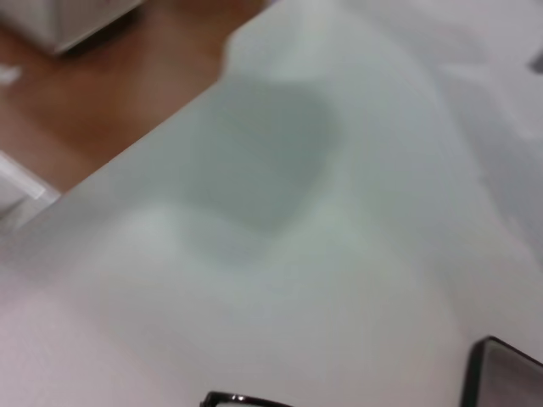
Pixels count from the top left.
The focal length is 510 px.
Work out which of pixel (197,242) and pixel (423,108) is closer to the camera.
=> Pixel (197,242).
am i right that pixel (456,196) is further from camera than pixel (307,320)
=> Yes.
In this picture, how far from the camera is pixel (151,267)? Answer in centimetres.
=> About 29.6 centimeters.
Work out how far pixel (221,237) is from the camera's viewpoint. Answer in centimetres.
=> About 31.5 centimeters.
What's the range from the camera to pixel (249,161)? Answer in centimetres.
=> About 34.9 centimeters.
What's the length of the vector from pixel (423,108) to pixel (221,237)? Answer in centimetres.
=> About 22.0 centimeters.
